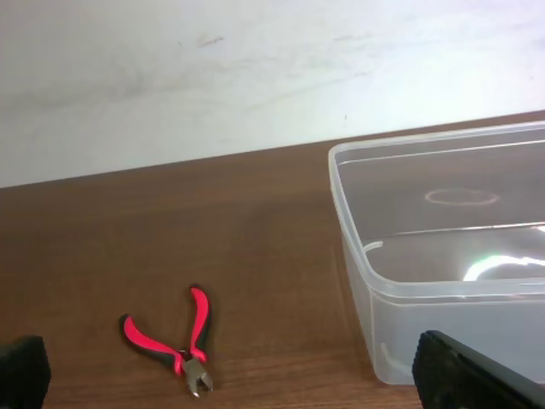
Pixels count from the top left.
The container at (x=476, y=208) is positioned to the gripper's right.
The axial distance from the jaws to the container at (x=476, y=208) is 259 millimeters.
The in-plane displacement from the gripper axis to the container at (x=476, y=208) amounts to 227 millimeters right and 81 millimeters down.
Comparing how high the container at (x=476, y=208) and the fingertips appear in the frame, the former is higher.
